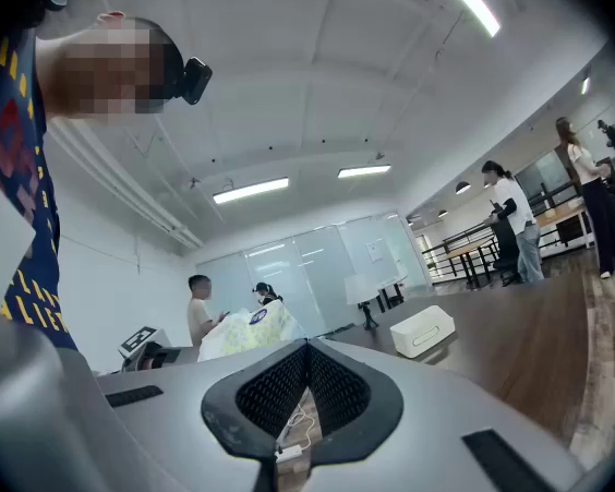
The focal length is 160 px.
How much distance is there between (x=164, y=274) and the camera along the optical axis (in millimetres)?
2204

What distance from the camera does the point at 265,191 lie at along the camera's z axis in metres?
3.701

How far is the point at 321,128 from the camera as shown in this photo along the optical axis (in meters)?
2.714

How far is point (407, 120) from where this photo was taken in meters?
2.786

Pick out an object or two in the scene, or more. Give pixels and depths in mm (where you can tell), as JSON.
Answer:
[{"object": "container", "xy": [423, 332], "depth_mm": 468}, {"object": "packet", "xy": [246, 332]}]

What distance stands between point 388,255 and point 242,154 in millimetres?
3774

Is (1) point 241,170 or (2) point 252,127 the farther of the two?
(1) point 241,170

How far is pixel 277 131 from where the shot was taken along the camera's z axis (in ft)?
8.241

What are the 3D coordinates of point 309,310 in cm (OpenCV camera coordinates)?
(3.2, 125.6, 307.8)

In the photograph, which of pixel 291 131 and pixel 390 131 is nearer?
pixel 291 131

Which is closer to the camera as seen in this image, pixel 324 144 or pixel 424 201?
pixel 324 144

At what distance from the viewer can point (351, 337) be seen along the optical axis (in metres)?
0.906

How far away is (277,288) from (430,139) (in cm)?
467.2

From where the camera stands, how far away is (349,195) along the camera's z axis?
4087 millimetres

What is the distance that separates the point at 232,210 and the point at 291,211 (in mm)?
1312

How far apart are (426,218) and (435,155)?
3.965m

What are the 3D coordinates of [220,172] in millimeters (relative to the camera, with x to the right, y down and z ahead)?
(-1604, -1382, 2775)

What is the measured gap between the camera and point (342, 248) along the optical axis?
11.835ft
